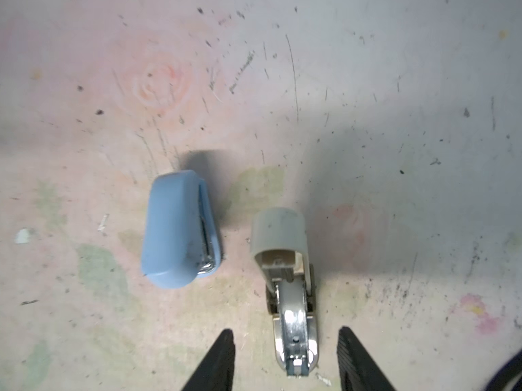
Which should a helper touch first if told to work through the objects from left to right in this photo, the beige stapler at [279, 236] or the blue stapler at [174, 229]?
The blue stapler
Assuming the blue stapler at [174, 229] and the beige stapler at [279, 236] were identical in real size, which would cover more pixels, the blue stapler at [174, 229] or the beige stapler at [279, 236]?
The beige stapler
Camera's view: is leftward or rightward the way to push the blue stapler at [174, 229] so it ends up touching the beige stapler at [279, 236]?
Rightward
